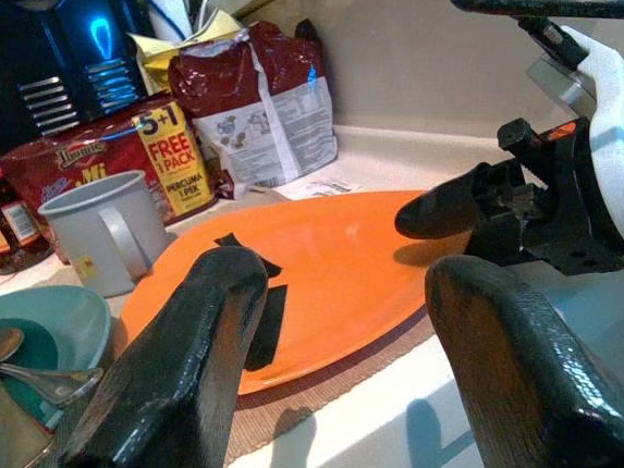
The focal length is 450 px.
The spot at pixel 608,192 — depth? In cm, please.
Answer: Roughly 15 cm from the viewpoint.
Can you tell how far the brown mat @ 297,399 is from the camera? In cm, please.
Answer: Around 19 cm.
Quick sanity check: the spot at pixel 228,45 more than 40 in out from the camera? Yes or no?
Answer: No.
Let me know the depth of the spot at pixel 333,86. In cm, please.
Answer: That's 53 cm.
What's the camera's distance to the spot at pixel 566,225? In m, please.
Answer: Somewhere near 0.17 m.
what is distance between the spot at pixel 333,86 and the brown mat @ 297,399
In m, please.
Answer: roughly 0.42 m
